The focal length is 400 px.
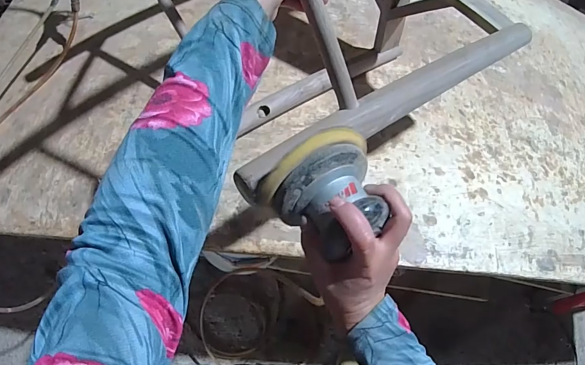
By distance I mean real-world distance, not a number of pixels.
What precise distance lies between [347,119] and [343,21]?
60.6 cm

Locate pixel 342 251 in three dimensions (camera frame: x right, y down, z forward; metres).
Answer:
(0.042, 0.057, 0.327)

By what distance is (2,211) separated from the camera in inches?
22.46

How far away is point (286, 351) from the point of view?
1228 millimetres

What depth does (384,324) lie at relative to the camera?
13.95 inches

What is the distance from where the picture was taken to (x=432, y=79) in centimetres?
44.4

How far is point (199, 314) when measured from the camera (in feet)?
3.763

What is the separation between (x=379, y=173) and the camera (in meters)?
0.712

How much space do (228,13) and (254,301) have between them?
3.745ft

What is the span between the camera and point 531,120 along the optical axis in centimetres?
84.9

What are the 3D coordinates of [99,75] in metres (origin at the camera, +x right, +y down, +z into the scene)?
(-0.390, -0.239, 0.737)

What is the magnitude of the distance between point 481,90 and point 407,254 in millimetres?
484

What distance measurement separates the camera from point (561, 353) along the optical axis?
133.6 centimetres

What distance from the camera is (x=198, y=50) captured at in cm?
26.8

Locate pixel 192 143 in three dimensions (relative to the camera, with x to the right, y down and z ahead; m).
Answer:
(-0.063, -0.026, 0.248)
